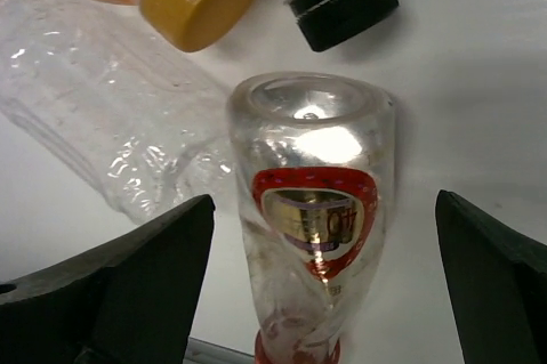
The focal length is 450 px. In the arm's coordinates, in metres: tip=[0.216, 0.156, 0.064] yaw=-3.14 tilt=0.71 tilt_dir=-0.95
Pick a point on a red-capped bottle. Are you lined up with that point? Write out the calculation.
Red-capped bottle: at (310, 234)
Going straight down, the gripper lands at: (324, 204)
Offset right in the image ≈ 0.000 m
Offset up in the image ≈ -0.007 m
Image right, in the arm's axes = (cos(yaw), sin(yaw)) = (cos(-3.14), sin(-3.14)) = (-1.000, -0.002)
Image up, in the arm's axes = (-sin(yaw), cos(yaw)) = (0.002, -1.000)
Move = offset right × image right + offset up × image up = 0.000 × (-1.000, -0.002) + (-0.007) × (0.002, -1.000) = (0.000, 0.007) m
Goal = tip + move = (0.216, 0.156) + (0.000, 0.007) = (0.216, 0.163) m
Distance to move = √(0.000² + 0.007²) = 0.007 m
Lined up (within 0.02 m)? 0.007 < 0.02, so yes
